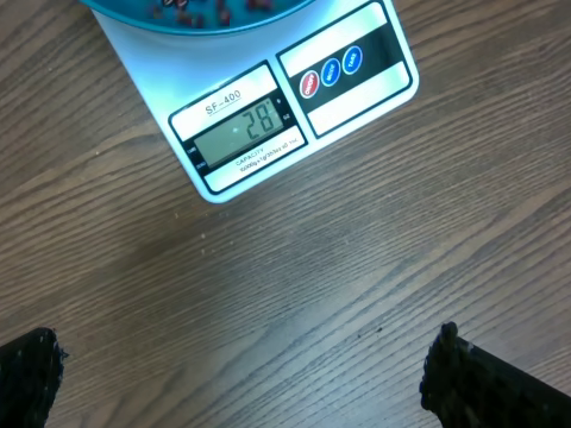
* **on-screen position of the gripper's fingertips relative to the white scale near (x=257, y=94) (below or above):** Below.
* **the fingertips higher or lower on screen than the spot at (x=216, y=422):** Higher.
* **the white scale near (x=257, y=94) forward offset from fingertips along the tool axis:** 16.5 centimetres.
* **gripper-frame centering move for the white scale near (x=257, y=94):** 0.5 centimetres right; 3.6 centimetres up.
